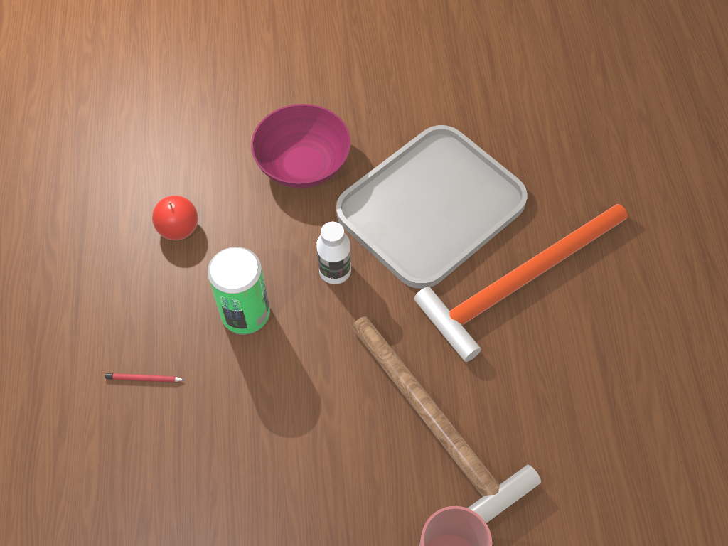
Camera distance of the tray at pixel <431, 205>?
a: 1.34 m
b: 2.17 m
-> a
Distance of the pen at pixel <142, 377> from the lens?
a: 1.97 m
b: 1.21 m
-> b
Say the depth of the bottle at pixel <333, 254>.
a: 0.56 m
b: 1.22 m
-> b
What's the camera's distance to the bowl at pixel <301, 145>?
a: 2.43 m
b: 1.40 m
-> b
At what distance from the camera does the point at <305, 126> appear?
a: 1.39 m
b: 0.14 m
c: 0.30 m
d: 0.65 m
-> a
What is the depth value of the point at <193, 161>?
a: 0.81 m
b: 1.39 m
c: 2.37 m
-> b
Estimate how far from the lens the point at <469, 148> is.
a: 0.21 m
b: 0.40 m
c: 1.39 m
d: 0.74 m
-> c
